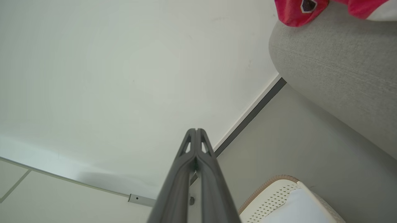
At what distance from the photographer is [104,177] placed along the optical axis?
1012 millimetres

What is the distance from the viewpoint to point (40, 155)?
0.867 metres

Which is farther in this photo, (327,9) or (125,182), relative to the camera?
(125,182)

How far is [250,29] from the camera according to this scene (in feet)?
1.866

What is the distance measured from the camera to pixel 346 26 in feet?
0.615

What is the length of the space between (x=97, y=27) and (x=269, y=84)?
732mm

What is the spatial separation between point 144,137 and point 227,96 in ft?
1.608

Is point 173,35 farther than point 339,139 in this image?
Yes

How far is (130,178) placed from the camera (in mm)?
1029

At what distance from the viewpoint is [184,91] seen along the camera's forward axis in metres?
0.696

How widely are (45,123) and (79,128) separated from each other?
0.164 meters

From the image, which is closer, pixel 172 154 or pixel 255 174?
pixel 255 174

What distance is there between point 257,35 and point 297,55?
0.372 m

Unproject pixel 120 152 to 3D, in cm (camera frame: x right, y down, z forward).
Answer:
(-45.4, 16.9, 89.0)

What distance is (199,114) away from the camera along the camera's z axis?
77.1 centimetres

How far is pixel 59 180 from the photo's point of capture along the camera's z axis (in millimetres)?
778

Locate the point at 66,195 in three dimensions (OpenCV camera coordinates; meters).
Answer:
(-0.672, 0.369, 0.750)
